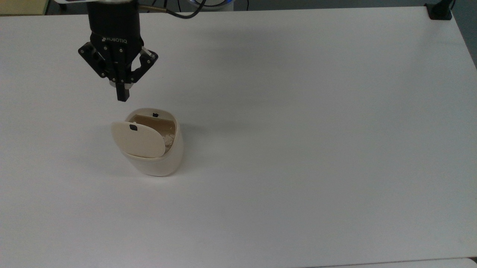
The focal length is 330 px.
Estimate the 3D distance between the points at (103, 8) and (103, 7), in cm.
0.2
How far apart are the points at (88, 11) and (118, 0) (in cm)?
4.9
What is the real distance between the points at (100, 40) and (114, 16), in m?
0.066
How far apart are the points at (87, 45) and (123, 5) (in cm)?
10.1
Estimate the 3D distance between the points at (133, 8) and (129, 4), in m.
0.027
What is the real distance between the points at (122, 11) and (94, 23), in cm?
4.8
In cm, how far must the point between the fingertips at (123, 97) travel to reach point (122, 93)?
1.9
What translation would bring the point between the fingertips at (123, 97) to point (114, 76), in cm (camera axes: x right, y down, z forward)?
-0.2, -3.1, -3.9
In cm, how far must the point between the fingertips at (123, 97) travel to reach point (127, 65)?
6.9
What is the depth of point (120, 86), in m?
0.575
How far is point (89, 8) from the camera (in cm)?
47.7
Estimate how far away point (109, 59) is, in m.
0.540
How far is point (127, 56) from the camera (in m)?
0.539
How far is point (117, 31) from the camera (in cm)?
49.0
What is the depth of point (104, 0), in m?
0.455
